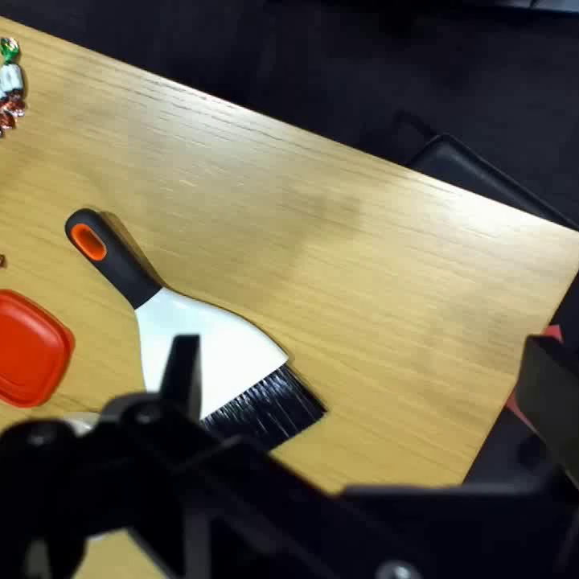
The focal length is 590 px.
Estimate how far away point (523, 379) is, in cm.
15.9
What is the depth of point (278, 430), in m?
0.568
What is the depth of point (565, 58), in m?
1.133
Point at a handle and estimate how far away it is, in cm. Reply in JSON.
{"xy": [92, 234], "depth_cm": 53.4}
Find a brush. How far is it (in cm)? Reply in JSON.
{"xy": [260, 404], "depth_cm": 56.5}
